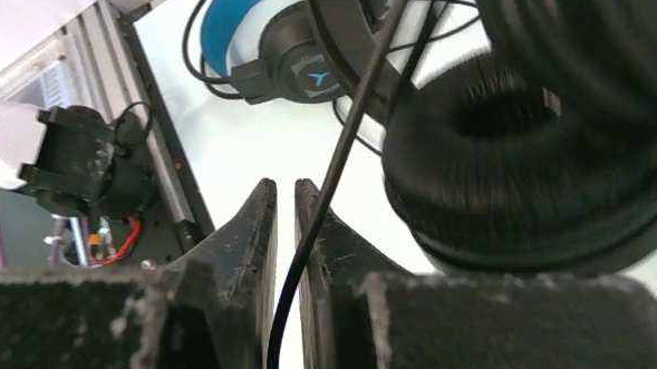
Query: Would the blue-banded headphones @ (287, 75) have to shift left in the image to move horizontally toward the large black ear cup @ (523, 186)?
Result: no
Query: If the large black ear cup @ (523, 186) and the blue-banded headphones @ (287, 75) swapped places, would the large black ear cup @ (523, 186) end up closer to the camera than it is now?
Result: no
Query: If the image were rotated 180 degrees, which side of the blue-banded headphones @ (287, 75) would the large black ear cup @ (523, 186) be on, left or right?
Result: left
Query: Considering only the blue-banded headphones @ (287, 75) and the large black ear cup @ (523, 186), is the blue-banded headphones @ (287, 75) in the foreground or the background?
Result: the background
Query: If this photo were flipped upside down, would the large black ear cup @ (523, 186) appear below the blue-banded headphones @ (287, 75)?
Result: no
